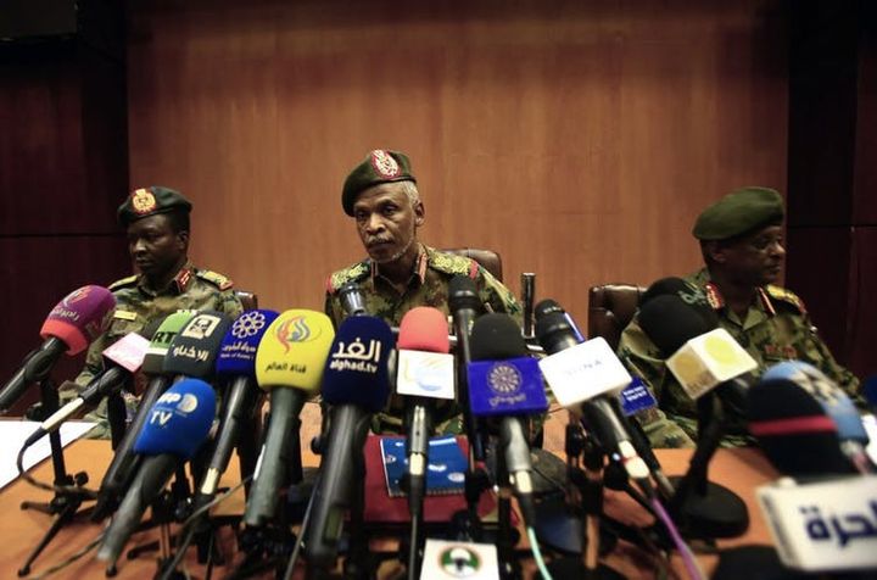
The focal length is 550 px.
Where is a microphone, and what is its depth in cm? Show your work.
Pixel: (346, 428)
Opposite edges: (319, 564), (368, 316)
Size in the image = √((368 - 319)² + (564 - 316)²) = 253 px
Physical size ≈ 26.8 cm
Depth = focal length · physical size / size in the image = 550 · 26.8 / 253 = 58.3 cm
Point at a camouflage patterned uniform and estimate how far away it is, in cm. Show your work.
Pixel: (753, 332)
Opposite edges: (651, 385), (811, 324)
Size in the image = √((811 - 651)² + (385 - 324)²) = 171 px
Physical size ≈ 40.4 cm
Depth = focal length · physical size / size in the image = 550 · 40.4 / 171 = 129.9 cm
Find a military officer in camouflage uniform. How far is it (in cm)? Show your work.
Pixel: (401, 257)
Opposite edges: (369, 155), (457, 430)
Size in the image = √((457 - 369)² + (430 - 155)²) = 289 px
Physical size ≈ 72.1 cm
Depth = focal length · physical size / size in the image = 550 · 72.1 / 289 = 137.2 cm
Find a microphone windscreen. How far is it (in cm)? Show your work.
Pixel: (794, 429)
Opposite edges: (753, 385), (834, 472)
Size in the image = √((834 - 753)² + (472 - 385)²) = 119 px
Physical size ≈ 10.1 cm
Depth = focal length · physical size / size in the image = 550 · 10.1 / 119 = 46.7 cm
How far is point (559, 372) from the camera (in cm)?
60.3
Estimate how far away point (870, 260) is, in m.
1.967
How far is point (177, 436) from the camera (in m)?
0.603
